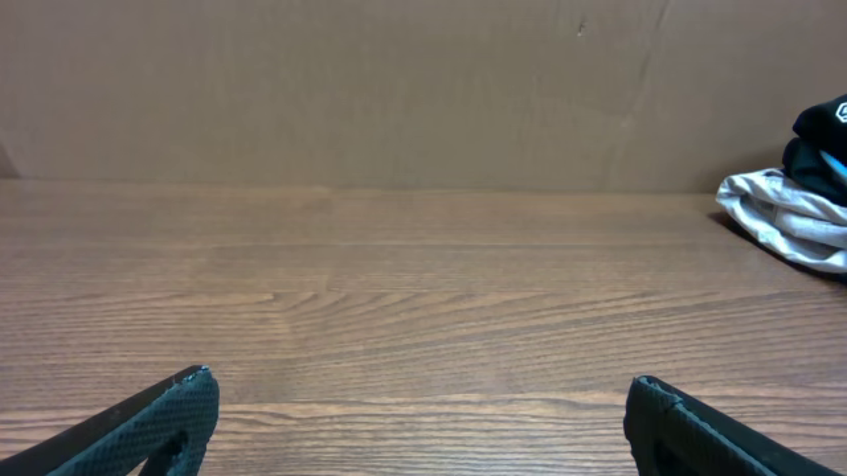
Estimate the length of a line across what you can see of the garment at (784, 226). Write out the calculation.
True size ≈ 7.5 cm
Opposite edges: (772, 249), (805, 190)
Size in pixels = √((805 - 772)² + (249 - 190)²) = 68 px
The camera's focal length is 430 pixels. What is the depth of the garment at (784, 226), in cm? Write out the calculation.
Distance = focal length × true size / size in pixels = 430 × 7.5 / 68 = 47.4 cm
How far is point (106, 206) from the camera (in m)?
0.518
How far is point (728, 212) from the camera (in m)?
0.570
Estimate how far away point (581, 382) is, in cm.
32.4
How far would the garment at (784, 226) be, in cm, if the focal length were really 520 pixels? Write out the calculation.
Distance = focal length × true size / size in pixels = 520 × 7.5 / 68 = 57.4 cm
